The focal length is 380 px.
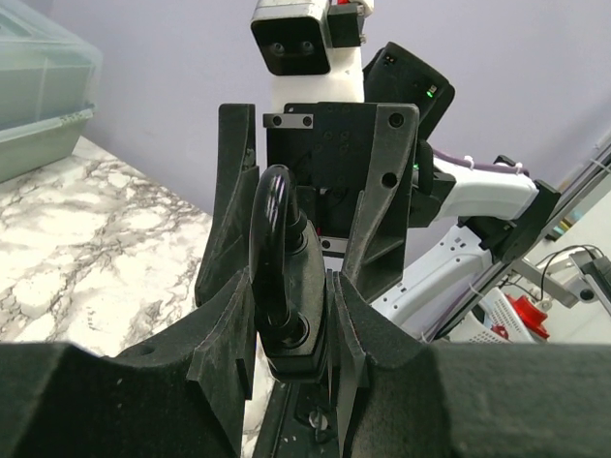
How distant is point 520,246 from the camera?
0.505 meters

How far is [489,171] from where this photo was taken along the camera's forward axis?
0.438 meters

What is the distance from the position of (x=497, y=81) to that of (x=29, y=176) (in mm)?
823

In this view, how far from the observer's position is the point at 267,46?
22.1 cm

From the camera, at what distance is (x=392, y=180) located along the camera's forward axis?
195 mm

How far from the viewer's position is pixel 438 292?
54.0 centimetres

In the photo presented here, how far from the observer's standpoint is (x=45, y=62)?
20.86 inches

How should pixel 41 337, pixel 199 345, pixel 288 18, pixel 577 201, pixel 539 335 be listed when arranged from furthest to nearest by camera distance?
pixel 539 335 > pixel 577 201 > pixel 41 337 > pixel 288 18 > pixel 199 345

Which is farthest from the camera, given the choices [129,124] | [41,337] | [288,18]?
[129,124]

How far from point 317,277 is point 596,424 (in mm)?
110

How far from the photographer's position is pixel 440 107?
30.2 cm

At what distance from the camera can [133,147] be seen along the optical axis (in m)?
0.842

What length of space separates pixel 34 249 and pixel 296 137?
475mm

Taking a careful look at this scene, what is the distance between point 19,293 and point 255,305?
1.559 feet

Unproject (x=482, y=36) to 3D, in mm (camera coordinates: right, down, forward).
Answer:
(308, -334, 651)

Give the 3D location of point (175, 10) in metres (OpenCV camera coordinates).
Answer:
(-0.246, -0.415, 0.719)

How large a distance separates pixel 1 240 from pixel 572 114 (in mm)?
933

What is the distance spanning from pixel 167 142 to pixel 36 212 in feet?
1.042

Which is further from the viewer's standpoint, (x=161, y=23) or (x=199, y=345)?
(x=161, y=23)

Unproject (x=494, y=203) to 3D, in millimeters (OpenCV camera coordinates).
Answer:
(220, -29, 437)

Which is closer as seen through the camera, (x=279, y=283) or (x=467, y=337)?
(x=279, y=283)

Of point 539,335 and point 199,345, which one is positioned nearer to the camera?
point 199,345

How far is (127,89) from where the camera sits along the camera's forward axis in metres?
0.794
